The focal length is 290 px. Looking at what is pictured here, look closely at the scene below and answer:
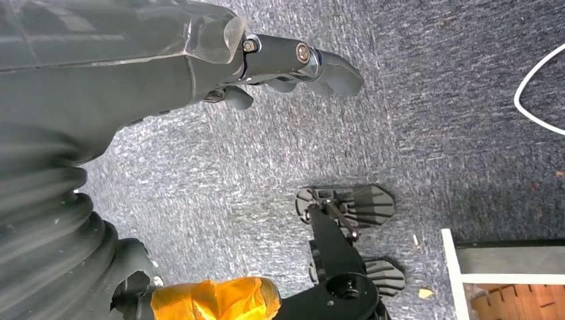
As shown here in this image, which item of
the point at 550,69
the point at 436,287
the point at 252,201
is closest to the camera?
the point at 550,69

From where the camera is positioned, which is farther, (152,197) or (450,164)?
(152,197)

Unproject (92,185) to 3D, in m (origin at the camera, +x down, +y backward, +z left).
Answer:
(0.099, -1.210, 0.813)

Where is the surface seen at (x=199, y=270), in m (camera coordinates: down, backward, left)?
(0.386, -1.021, 0.302)

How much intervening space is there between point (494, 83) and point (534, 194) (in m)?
0.220

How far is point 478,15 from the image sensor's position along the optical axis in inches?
20.18

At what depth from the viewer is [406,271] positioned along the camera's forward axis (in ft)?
2.212

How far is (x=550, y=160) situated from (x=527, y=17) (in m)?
0.252

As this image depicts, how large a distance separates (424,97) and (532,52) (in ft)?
0.587

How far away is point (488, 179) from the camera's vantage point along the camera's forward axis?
55.8 centimetres

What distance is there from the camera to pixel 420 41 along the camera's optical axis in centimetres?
56.2

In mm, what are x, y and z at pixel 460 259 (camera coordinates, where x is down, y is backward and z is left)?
(185, -540, -335)

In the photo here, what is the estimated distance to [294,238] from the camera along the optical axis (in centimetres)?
80.3

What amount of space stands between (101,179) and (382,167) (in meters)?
1.107

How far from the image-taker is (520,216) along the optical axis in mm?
547

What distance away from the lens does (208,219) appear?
94.0cm

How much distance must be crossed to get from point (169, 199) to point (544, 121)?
1.021 metres

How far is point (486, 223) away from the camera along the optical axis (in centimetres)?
57.5

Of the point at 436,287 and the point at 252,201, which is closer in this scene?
the point at 436,287

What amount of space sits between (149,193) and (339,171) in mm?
725

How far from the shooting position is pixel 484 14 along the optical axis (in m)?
0.509

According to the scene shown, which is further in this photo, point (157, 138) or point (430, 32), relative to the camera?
point (157, 138)

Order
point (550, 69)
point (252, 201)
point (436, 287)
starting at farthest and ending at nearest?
point (252, 201)
point (436, 287)
point (550, 69)
